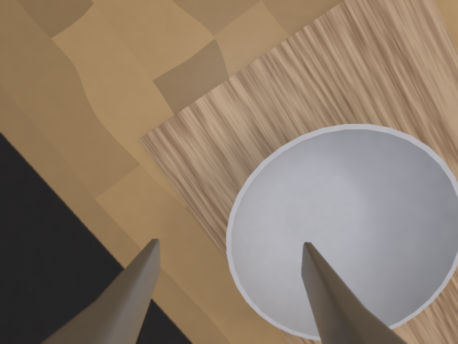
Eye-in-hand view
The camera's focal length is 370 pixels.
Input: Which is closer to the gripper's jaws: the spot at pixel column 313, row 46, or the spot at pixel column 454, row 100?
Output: The spot at pixel column 313, row 46 is the nearer one.
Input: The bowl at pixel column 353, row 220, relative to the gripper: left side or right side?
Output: It's right for the bowl.
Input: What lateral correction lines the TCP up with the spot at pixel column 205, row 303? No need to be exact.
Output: Best guess: 22 mm left.
